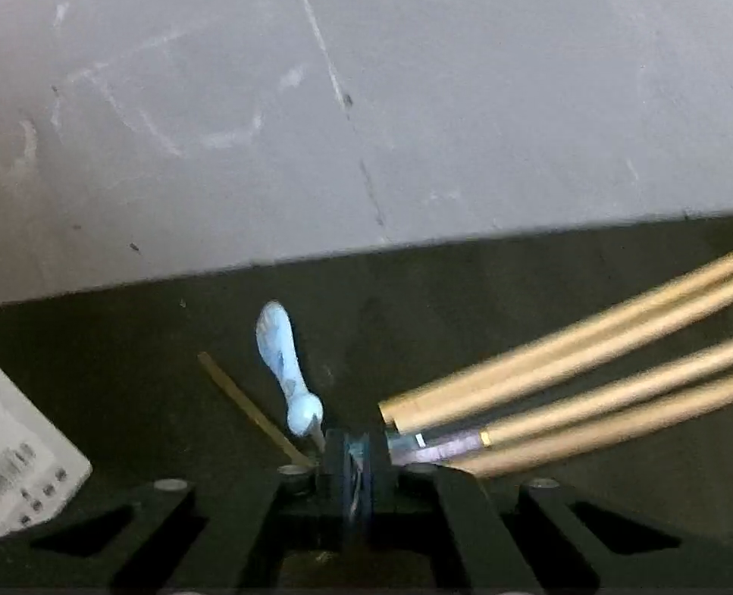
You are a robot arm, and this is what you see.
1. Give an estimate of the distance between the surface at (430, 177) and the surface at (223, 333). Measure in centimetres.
13.5 centimetres
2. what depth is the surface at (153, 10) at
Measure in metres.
0.227 metres
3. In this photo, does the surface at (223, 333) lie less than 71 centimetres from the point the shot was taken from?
yes
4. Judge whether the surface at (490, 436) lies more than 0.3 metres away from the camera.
no
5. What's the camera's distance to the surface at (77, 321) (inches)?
13.6 inches
